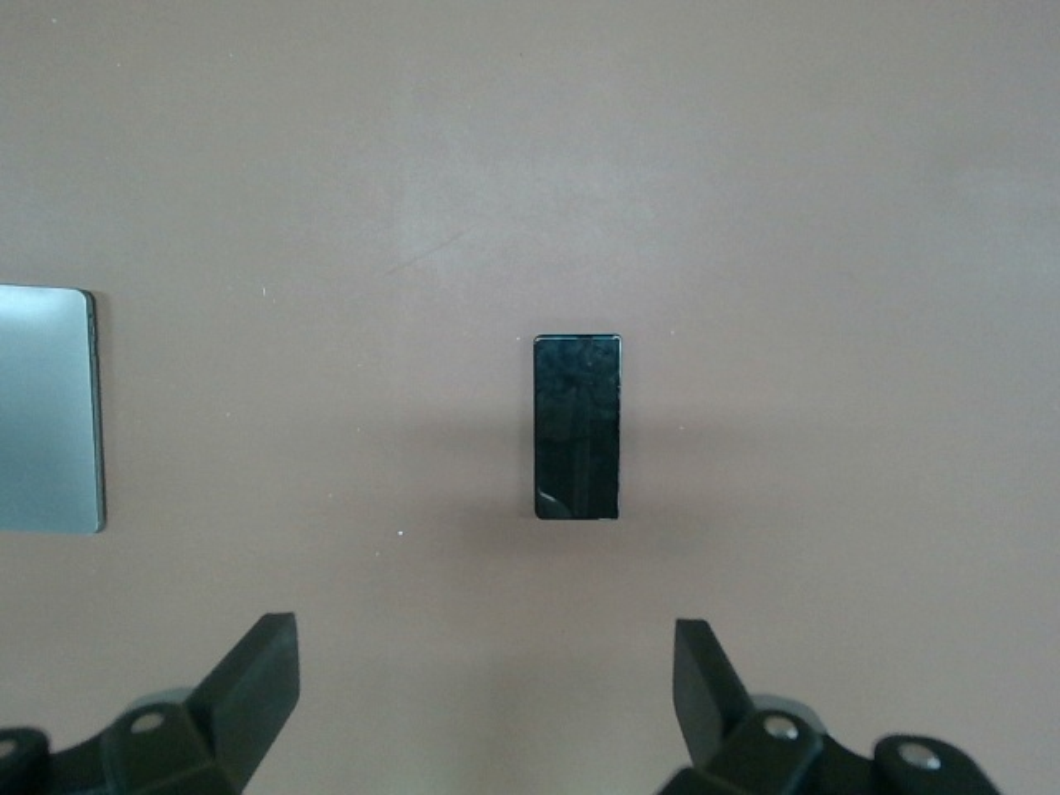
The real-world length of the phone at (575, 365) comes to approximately 6in.
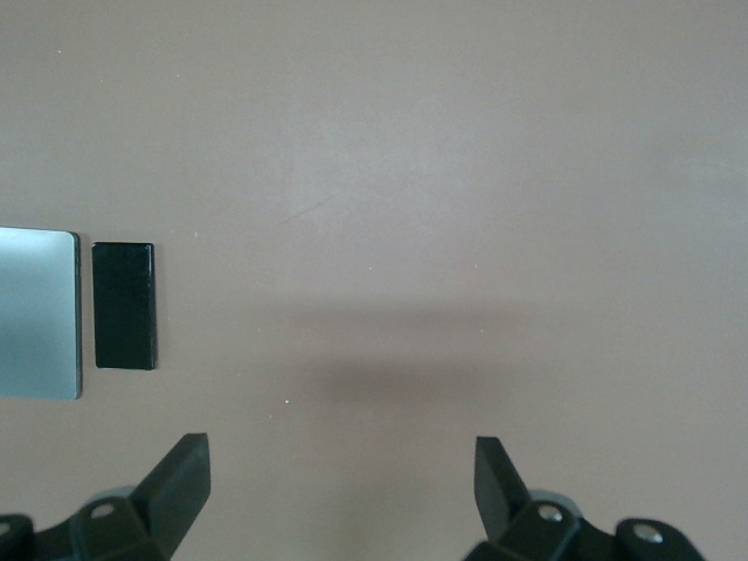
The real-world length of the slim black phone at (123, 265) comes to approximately 6in.
